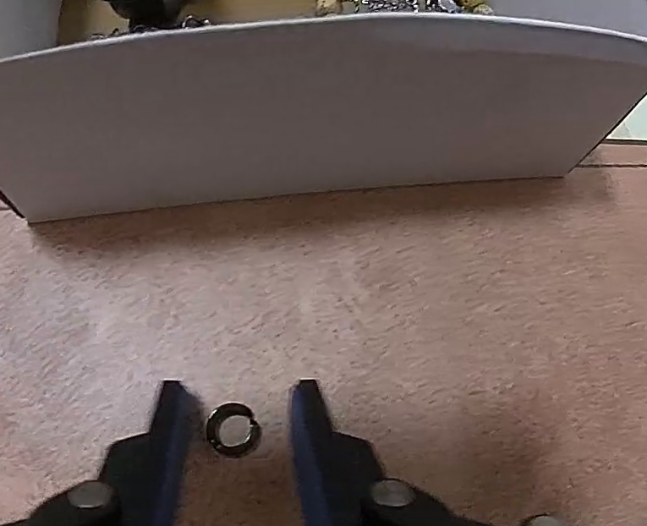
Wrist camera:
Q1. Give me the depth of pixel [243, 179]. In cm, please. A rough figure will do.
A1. 13 cm

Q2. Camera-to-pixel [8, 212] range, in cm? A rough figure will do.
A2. 13 cm

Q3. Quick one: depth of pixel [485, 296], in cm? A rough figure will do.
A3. 15 cm

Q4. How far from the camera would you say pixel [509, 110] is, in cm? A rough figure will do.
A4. 12 cm

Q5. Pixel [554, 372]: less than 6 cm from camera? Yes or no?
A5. no

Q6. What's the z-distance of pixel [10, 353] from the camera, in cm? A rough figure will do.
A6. 12 cm

